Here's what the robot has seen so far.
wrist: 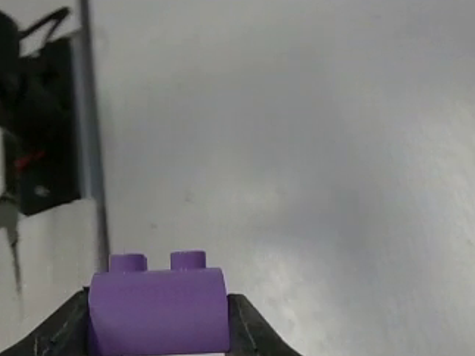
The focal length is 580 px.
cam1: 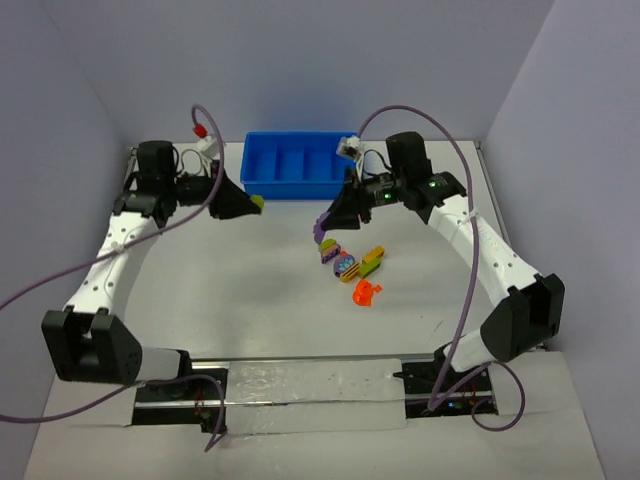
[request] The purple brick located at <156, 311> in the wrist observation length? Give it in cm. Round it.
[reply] 3 centimeters end to end.
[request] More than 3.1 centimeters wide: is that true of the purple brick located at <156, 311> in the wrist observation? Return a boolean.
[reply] false
